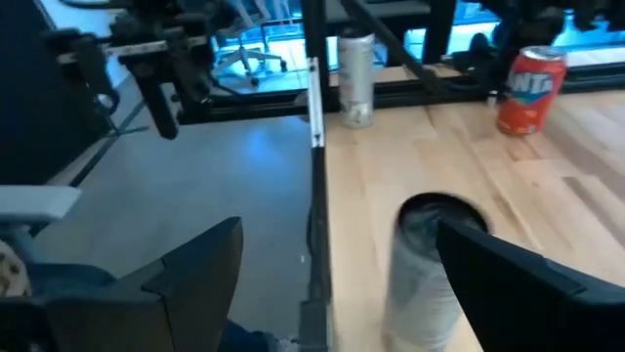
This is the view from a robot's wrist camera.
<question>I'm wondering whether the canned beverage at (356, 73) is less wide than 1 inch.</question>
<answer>No.</answer>
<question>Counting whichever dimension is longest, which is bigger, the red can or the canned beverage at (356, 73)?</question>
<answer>The canned beverage.</answer>
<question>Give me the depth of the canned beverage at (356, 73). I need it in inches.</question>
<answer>19.3 inches.</answer>
